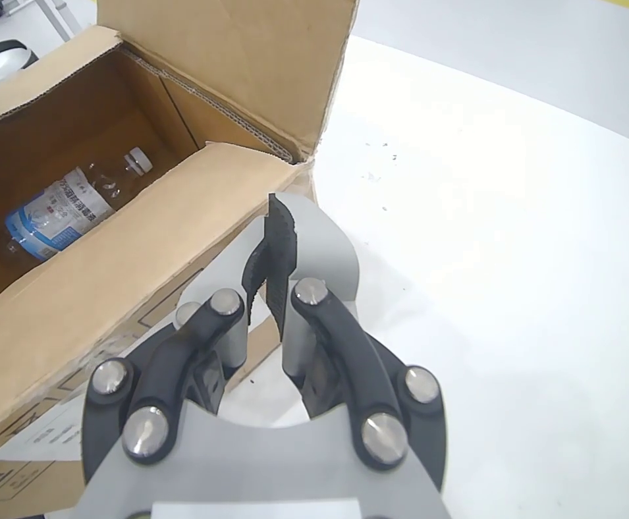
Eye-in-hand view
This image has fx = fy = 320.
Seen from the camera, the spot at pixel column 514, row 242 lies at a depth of 0.274 m.
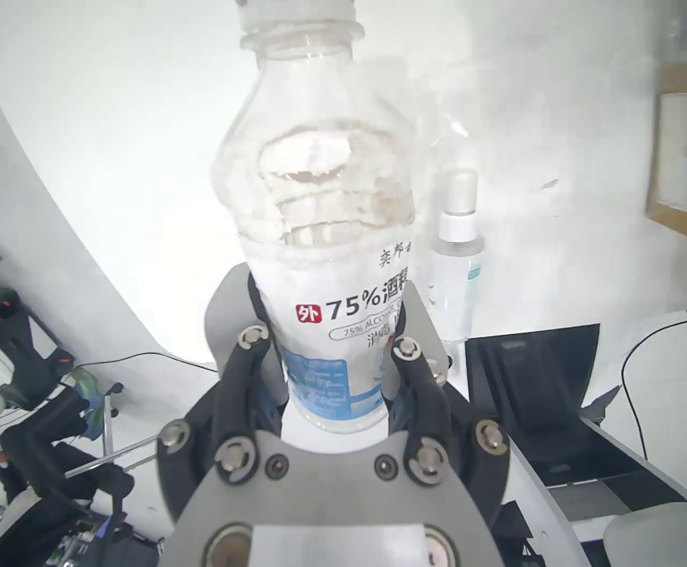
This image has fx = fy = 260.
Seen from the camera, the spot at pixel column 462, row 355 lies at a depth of 0.620 m.
